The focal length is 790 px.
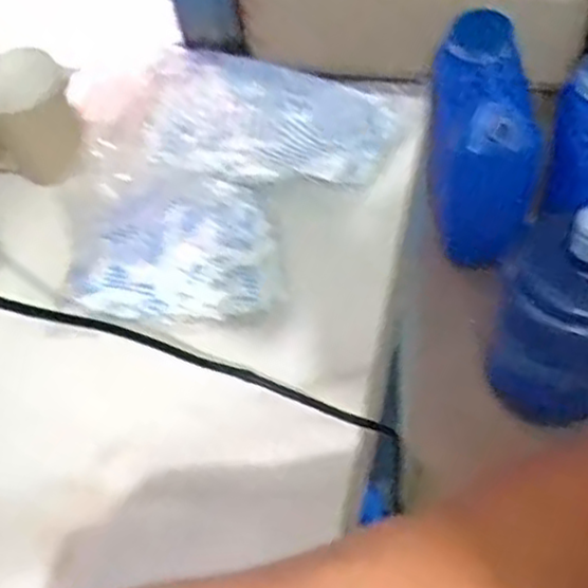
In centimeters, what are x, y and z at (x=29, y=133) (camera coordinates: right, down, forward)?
(-21.6, -13.0, 66.9)

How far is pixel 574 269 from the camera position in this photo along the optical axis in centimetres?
118.5

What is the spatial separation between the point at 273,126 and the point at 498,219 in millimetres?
910

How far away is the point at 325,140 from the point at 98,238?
21.0 centimetres

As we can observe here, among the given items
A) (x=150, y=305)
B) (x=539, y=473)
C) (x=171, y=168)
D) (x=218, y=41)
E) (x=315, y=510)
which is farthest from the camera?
(x=218, y=41)

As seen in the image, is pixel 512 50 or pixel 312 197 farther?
pixel 512 50

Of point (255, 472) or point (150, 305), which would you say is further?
point (150, 305)

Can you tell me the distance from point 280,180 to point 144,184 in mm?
118

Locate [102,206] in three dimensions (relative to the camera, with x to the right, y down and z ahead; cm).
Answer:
(-16.2, -7.3, 68.6)

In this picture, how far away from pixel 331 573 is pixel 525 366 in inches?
43.16

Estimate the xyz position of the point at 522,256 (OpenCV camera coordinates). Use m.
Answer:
(0.352, -0.057, 1.199)

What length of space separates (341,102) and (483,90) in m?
0.76

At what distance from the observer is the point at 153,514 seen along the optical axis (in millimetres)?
560

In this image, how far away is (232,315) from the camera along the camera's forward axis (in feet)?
2.04

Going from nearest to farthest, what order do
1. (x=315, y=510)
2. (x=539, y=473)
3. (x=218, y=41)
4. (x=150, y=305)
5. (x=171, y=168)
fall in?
1. (x=315, y=510)
2. (x=150, y=305)
3. (x=171, y=168)
4. (x=539, y=473)
5. (x=218, y=41)

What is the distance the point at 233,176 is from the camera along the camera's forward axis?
2.215 ft

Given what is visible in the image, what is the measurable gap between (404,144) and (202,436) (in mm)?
306

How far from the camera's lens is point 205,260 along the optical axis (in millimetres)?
627

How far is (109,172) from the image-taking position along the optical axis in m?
0.71

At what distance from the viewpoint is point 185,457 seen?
0.57m

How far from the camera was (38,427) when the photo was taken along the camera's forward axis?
593mm

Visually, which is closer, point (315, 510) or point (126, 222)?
point (315, 510)

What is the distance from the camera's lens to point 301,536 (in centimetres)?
56.5
